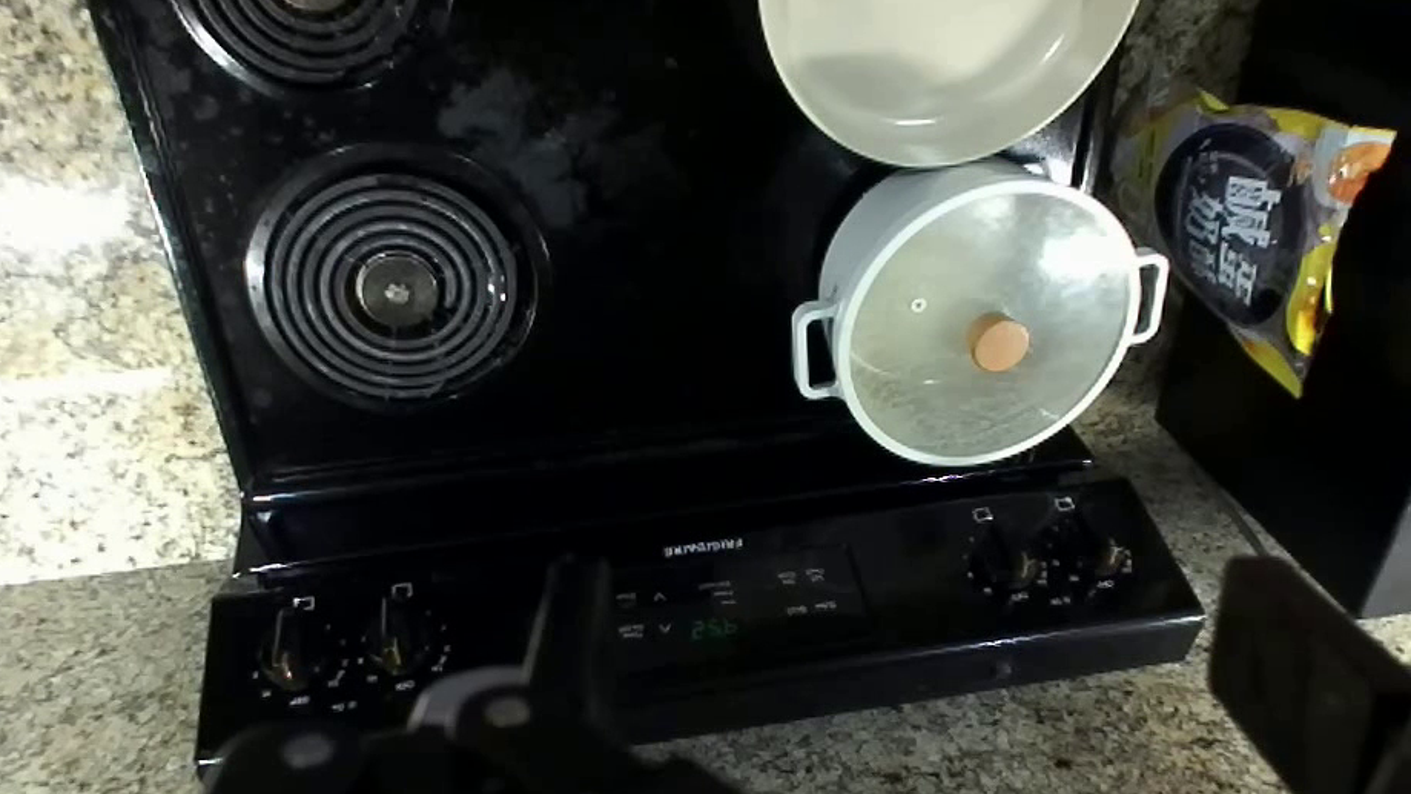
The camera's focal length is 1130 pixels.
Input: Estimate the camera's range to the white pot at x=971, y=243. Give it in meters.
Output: 0.842 meters.
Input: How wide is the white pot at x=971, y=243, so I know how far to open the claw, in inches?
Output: 9.4 inches.
